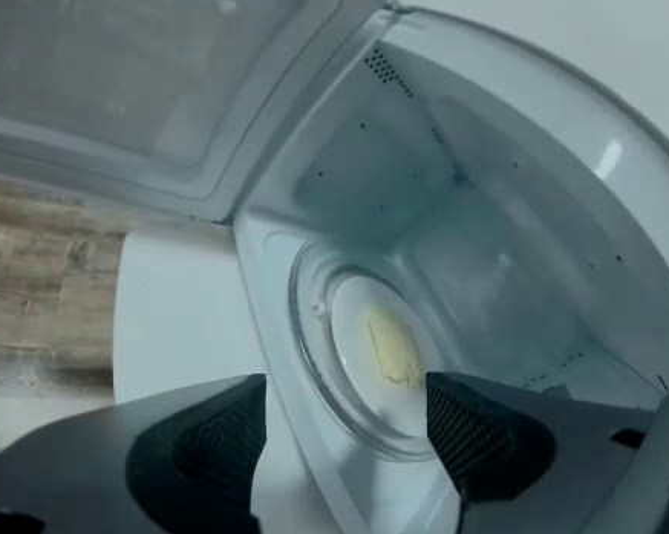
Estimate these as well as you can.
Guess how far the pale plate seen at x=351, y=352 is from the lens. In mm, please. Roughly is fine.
Roughly 173 mm.

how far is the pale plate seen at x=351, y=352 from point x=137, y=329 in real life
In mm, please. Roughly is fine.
Roughly 154 mm.

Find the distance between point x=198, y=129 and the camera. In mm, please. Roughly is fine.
Roughly 138 mm.

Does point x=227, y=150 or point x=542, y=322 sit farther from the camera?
Point x=542, y=322.

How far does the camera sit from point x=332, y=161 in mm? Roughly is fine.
Roughly 200 mm.

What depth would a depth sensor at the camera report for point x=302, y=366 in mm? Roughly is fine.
Roughly 145 mm.

